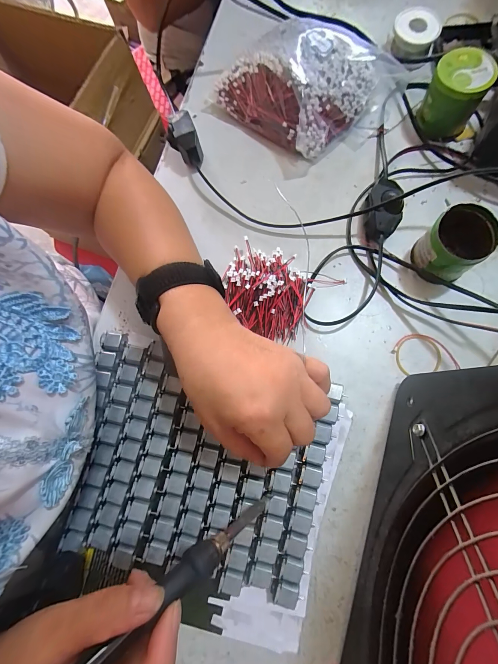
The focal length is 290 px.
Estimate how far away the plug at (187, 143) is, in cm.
32.8
